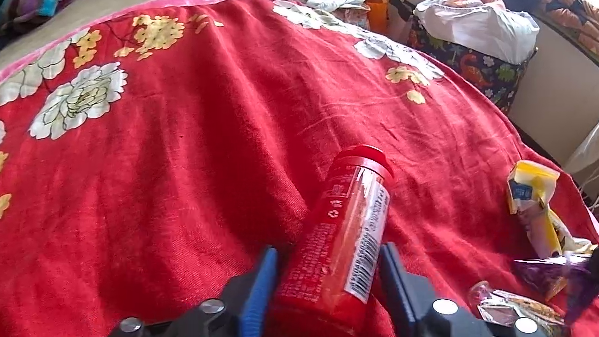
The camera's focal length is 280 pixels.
Q: Which one is more in the foreground, the red tube or the red floral blanket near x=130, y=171?
A: The red tube
Q: Looking at the picture, what's the actual width of the red tube?
A: About 3.0 centimeters
